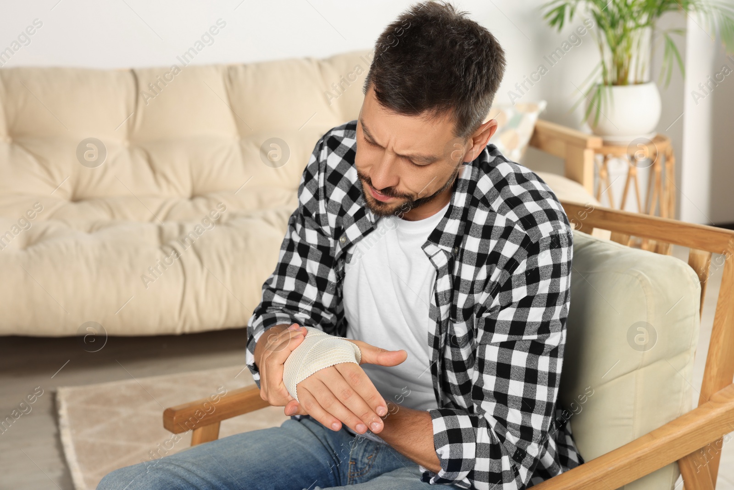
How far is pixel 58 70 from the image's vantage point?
269 centimetres

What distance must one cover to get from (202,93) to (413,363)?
203 centimetres

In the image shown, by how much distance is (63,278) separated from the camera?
2049 millimetres

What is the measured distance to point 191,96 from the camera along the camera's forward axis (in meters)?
2.75

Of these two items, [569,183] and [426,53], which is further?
[569,183]

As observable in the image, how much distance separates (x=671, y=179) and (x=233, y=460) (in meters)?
2.66

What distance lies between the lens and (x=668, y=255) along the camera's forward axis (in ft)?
3.29

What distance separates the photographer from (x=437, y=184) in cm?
97

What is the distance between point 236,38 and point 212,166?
739 millimetres

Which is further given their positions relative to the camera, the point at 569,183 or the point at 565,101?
the point at 565,101

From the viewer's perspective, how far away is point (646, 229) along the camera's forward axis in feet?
3.41

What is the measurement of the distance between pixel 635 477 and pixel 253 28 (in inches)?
107

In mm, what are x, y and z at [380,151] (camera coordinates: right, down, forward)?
(19, -133, 951)

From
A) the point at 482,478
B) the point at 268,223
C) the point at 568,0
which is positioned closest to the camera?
the point at 482,478

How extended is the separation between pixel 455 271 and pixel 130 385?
149cm

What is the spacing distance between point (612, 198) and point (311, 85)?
5.66ft

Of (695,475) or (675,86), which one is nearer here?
(695,475)

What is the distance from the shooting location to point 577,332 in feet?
3.24

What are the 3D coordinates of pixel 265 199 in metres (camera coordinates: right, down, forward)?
(-0.40, -0.18, 2.62)

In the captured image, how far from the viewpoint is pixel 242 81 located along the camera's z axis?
2.83 metres

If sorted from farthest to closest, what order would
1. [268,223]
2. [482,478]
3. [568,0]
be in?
[568,0] > [268,223] > [482,478]

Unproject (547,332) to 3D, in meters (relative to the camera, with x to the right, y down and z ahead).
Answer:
(0.24, 0.11, 0.88)

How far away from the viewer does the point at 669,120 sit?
3.42 meters
